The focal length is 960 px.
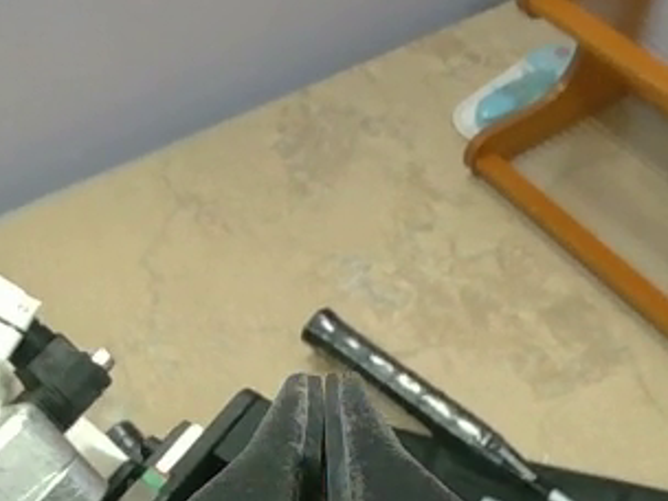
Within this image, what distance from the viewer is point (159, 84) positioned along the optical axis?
85.4 centimetres

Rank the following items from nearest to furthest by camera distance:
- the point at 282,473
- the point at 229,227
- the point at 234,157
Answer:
the point at 282,473 → the point at 229,227 → the point at 234,157

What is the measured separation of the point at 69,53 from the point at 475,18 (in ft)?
1.28

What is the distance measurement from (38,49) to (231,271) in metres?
0.24

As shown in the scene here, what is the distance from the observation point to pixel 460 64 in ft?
2.93

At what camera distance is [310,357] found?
0.68m

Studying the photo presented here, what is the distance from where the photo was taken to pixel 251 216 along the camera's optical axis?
783 mm

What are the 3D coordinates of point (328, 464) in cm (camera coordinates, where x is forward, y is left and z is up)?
(10.5, 0.1, -2.4)

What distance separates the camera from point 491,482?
1.971ft

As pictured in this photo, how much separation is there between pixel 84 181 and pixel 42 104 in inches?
2.86

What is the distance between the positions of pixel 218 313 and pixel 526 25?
17.05 inches

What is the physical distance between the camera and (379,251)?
746 millimetres

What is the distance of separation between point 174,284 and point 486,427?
0.890 ft

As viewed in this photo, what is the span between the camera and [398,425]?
0.64m

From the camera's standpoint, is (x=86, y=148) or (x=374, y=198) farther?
(x=86, y=148)

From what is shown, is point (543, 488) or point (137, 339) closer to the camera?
point (543, 488)

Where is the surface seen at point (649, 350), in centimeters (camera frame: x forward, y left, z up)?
(66.9, -22.2, -7.1)

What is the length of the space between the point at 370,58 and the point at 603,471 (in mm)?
508

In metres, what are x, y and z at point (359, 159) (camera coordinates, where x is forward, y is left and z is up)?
(0.817, -0.021, 0.077)

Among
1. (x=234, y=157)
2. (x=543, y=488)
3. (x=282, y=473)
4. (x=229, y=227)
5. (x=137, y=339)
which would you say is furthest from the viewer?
(x=234, y=157)

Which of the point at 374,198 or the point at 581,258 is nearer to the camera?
the point at 581,258

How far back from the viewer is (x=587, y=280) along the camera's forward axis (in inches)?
28.11

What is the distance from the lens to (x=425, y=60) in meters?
0.90
